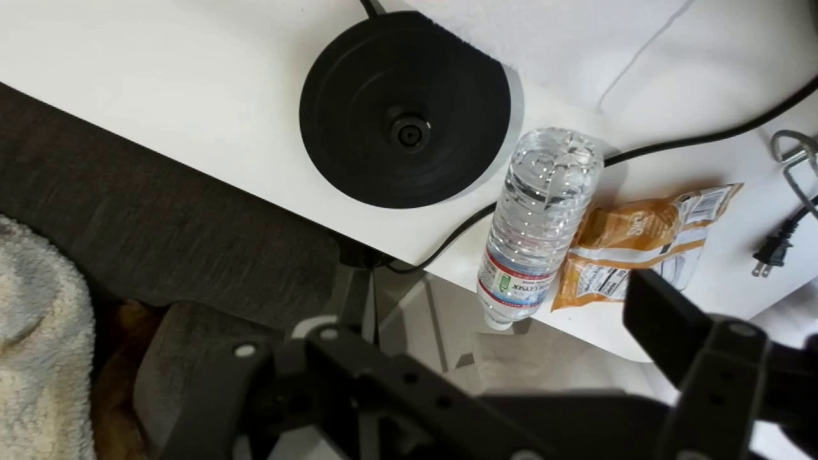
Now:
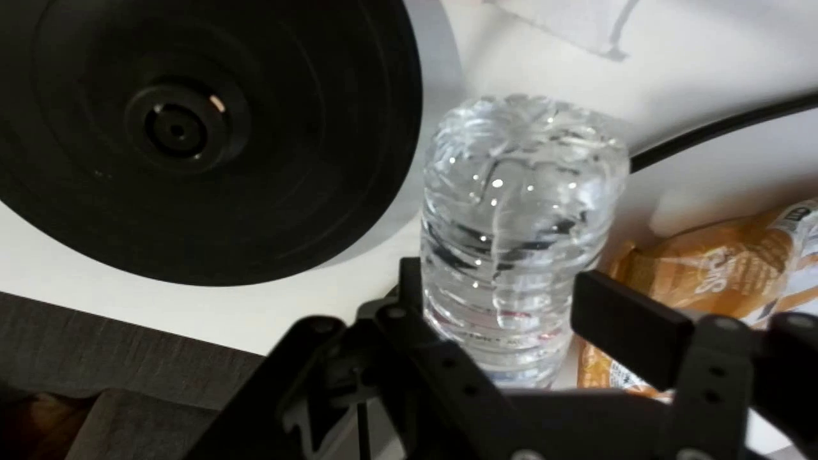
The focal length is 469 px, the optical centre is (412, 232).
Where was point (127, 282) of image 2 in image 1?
[334, 203]
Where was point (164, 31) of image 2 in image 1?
[410, 92]
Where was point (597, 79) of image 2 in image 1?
[588, 122]
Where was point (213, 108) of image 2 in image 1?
[427, 127]
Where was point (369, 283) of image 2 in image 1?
[455, 215]
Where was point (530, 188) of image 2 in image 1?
[559, 173]
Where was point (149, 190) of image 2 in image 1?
[377, 157]
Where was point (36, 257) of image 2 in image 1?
[296, 185]
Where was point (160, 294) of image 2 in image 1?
[347, 211]
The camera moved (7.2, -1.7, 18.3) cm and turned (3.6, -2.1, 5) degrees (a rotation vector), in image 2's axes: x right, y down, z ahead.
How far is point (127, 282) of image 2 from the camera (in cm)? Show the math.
Match in image 1: (334, 203)
Lens distortion: small
Without the rotation = (334, 203) rotated by (-3.6, 2.1, -5) degrees = (351, 239)
Shift in x = 351 - 127 = 224 px
Pixels from centre = 351 - 412 = -61 px
Depth = (focal length × move right - pixels from centre × move ahead) / shift = (469 × 7.2 - (-61) × 18.3) / 224 = (3376.8 - (-1116.3)) / 224 = 4493.1 / 224 = 20.1 cm
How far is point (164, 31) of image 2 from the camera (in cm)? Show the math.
Match in image 1: (410, 92)
Lens distortion: small
Without the rotation = (410, 92) rotated by (-3.6, 2.1, -5) degrees = (416, 123)
Shift in x = 416 - 164 = 252 px
Pixels from centre = 416 - 412 = 4 px
Depth = (focal length × move right - pixels from centre × move ahead) / shift = (469 × 7.2 - 4 × 18.3) / 252 = (3376.8 - 73.2) / 252 = 3303.6 / 252 = 13.1 cm
